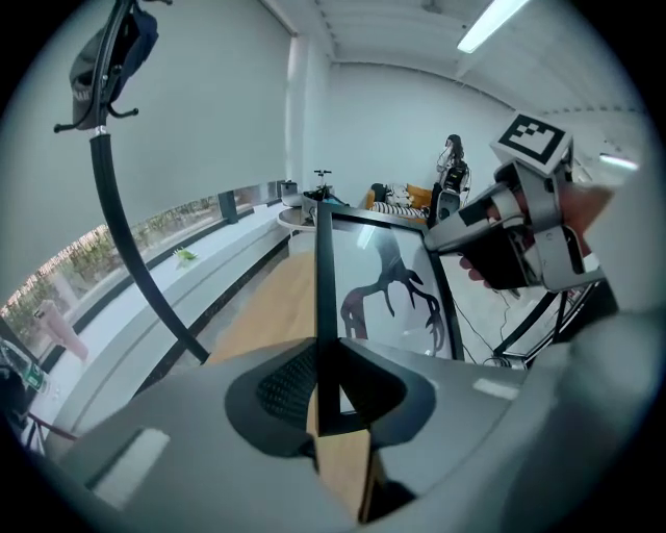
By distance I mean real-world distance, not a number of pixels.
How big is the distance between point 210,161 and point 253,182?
1.608ft

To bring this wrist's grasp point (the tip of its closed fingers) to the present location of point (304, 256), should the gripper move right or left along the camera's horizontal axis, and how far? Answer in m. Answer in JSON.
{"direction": "left", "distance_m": 0.122}

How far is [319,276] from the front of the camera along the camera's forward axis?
12.6cm

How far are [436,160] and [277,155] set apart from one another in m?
2.509

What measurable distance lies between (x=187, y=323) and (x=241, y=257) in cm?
57.4

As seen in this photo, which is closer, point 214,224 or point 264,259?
point 214,224

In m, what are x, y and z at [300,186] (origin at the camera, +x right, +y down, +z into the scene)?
(-0.365, -0.959, 1.846)

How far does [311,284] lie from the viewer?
1.819 feet

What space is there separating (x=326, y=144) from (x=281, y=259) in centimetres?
222.4

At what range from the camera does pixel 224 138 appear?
0.814m

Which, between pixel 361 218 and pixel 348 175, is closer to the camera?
pixel 361 218

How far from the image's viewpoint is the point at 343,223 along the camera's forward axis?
15.5 centimetres

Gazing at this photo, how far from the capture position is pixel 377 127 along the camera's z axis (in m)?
2.027

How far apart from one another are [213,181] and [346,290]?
1245mm

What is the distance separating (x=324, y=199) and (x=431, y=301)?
1089 mm

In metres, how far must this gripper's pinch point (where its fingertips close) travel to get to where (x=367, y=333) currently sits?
0.025

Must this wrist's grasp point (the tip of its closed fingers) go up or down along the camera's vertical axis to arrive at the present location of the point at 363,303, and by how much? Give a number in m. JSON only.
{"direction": "up", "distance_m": 0.019}

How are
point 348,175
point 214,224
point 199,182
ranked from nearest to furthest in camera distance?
1. point 199,182
2. point 214,224
3. point 348,175

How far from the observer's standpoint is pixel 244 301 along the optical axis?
1.049m

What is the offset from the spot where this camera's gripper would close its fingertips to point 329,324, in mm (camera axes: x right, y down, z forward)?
(-8, -7, 2)

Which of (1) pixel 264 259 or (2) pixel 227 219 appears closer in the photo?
(2) pixel 227 219

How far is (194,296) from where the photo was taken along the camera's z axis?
0.713 metres

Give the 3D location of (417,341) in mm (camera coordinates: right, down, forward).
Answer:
(82, 73, 124)

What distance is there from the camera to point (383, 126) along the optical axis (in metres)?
1.996

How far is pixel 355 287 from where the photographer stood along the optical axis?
132 millimetres

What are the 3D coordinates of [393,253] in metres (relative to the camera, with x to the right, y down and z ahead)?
(0.066, -0.009, 0.153)

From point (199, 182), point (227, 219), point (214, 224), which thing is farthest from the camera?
point (227, 219)
